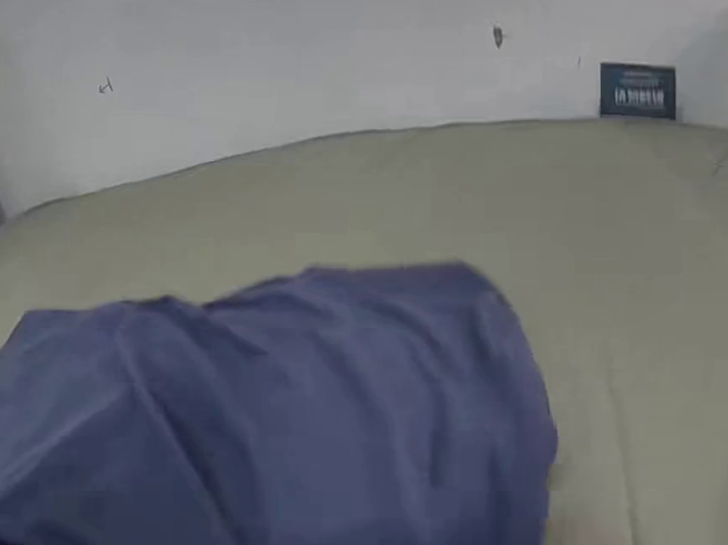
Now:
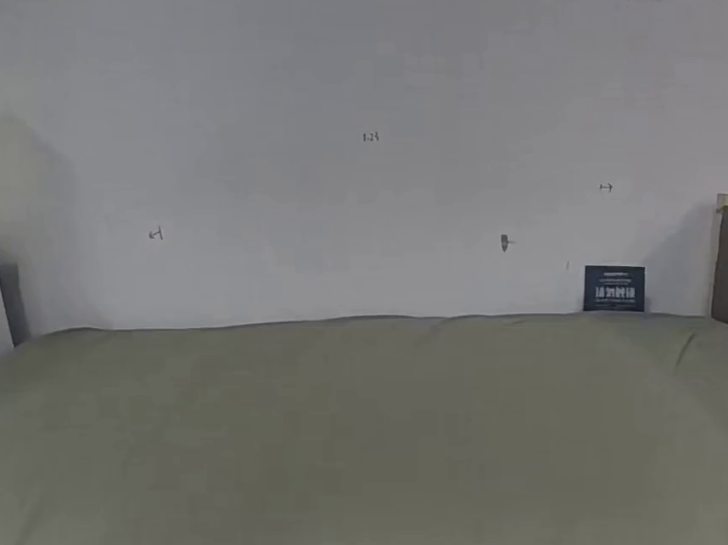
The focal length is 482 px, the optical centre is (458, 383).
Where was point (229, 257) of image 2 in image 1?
[182, 94]
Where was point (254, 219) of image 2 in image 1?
[203, 48]
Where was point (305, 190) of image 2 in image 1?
[254, 5]
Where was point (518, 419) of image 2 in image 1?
[474, 249]
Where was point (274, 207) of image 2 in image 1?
[222, 30]
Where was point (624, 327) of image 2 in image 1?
[648, 139]
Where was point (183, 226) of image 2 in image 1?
[130, 73]
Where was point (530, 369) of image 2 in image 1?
[511, 184]
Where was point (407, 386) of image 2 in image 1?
[349, 214]
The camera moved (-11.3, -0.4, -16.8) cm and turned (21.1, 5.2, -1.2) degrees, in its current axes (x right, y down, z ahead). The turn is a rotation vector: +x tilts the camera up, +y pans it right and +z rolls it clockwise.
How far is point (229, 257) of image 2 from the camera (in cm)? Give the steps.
Same point in image 1: (182, 94)
Lens distortion: too large to triangulate
Estimated depth ≈ 119.9 cm
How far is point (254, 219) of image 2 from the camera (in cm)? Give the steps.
Same point in image 1: (203, 48)
Lens distortion: too large to triangulate
Estimated depth ≈ 116.7 cm
